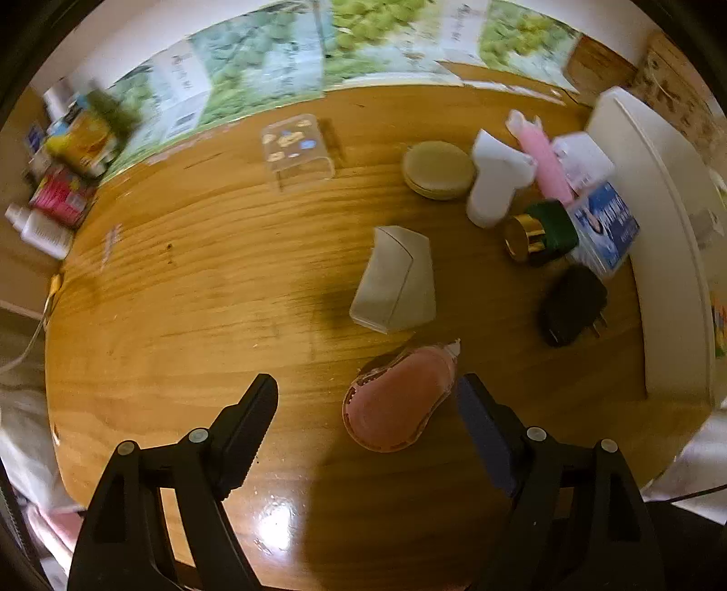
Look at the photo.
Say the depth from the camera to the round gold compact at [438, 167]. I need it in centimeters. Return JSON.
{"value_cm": 17.8}
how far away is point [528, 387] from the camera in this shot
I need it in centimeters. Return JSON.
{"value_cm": 15.6}
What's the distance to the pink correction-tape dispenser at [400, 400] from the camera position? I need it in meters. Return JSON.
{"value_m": 0.144}
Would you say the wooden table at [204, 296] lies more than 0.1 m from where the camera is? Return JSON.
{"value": true}
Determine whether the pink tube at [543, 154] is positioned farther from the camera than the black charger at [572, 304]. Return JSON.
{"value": true}
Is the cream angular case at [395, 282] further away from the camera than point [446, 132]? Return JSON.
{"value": false}
